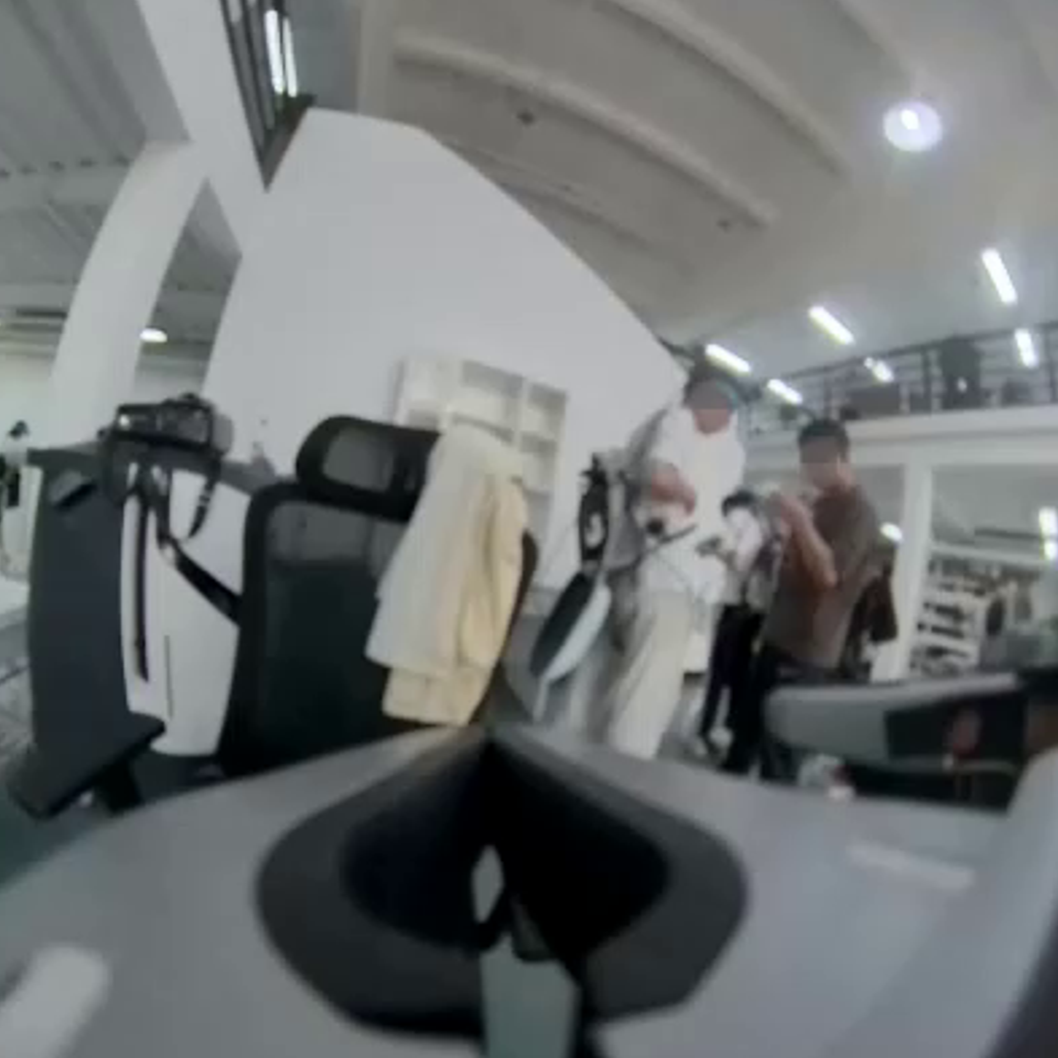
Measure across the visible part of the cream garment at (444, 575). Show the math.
Real size ≈ 20.3 cm
Edge pixels: (390, 562), (518, 594)
Size in pixels = sqrt((518 - 390)^2 + (594 - 562)^2) = 132 px
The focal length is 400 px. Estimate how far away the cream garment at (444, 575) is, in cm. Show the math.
Depth = focal length * real size / size in pixels = 400 * 20.3 / 132 = 61.5 cm
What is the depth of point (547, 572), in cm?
229.0
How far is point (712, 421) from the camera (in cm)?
125.2
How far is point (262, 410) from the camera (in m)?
1.99
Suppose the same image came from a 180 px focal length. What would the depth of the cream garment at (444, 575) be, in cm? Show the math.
Depth = focal length * real size / size in pixels = 180 * 20.3 / 132 = 27.7 cm
